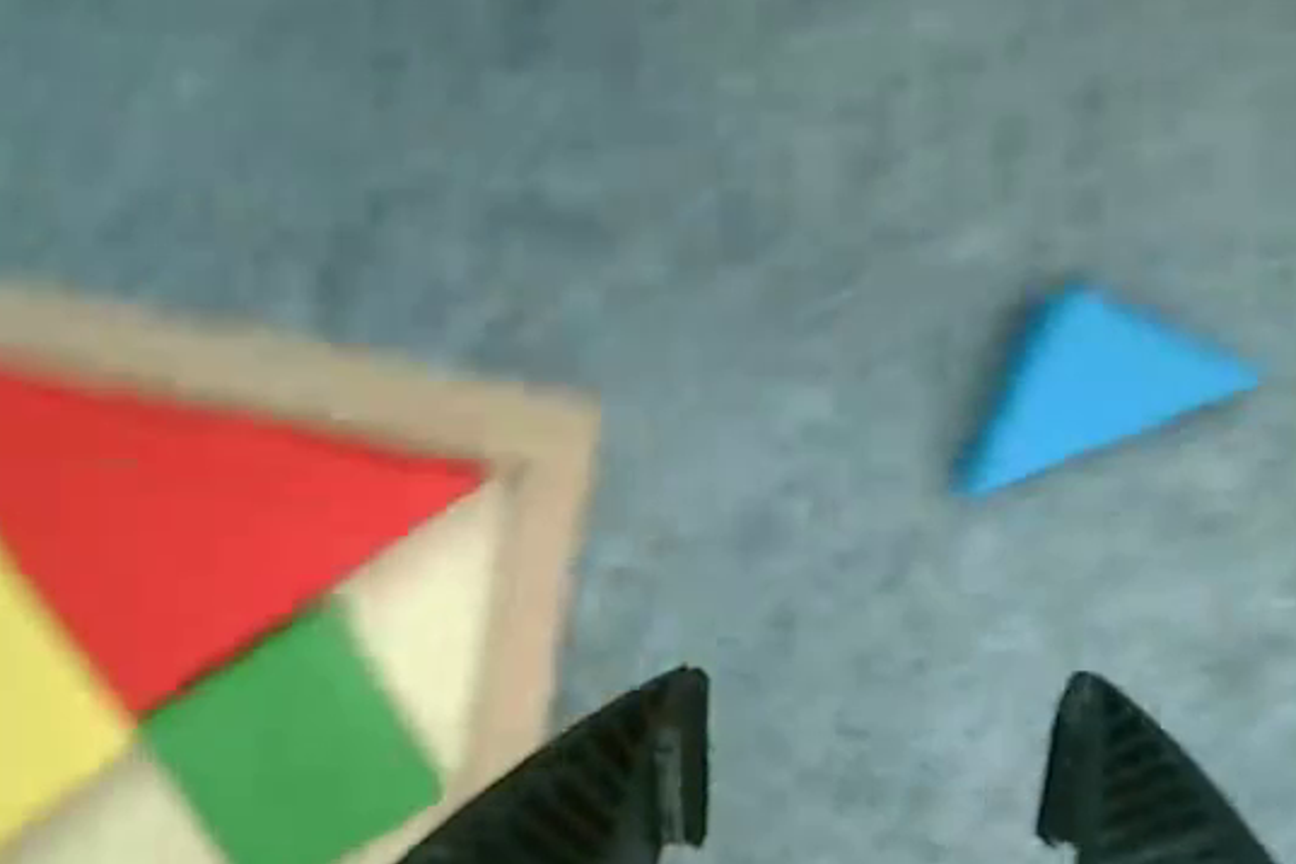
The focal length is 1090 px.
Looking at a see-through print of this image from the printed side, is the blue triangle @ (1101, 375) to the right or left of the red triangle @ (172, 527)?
Right.

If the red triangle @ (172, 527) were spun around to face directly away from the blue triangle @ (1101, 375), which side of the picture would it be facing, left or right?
Left.

